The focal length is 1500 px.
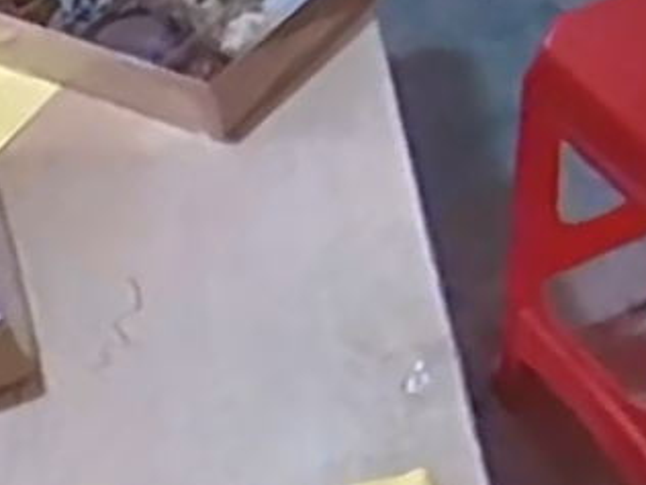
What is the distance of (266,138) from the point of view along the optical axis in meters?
0.833

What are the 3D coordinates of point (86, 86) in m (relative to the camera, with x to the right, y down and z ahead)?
(-0.140, -0.092, 0.892)

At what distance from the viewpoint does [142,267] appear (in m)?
0.774

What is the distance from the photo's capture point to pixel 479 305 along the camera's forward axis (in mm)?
1781

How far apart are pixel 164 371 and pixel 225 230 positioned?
96mm

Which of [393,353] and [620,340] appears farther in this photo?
[620,340]

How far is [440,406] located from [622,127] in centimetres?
57.5

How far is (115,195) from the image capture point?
0.817 meters

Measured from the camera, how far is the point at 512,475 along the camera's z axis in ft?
4.840

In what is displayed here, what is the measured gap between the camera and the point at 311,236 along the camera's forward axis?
30.24 inches

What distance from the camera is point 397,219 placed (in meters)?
0.759

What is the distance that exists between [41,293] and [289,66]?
0.214m

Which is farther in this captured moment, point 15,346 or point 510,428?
point 510,428

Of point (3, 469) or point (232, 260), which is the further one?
point (232, 260)

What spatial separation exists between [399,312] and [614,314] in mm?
965

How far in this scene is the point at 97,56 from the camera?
0.874 meters

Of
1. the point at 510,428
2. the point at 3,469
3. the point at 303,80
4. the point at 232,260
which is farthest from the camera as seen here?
the point at 510,428

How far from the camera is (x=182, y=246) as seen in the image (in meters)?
0.784

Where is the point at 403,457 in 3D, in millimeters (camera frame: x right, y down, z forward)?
(36, 95, 664)

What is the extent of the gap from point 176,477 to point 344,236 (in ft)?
0.508

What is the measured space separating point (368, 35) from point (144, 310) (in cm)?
23.1

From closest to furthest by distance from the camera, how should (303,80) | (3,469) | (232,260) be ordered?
(3,469), (232,260), (303,80)

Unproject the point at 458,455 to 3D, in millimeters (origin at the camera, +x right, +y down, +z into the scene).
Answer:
(60, 93, 658)
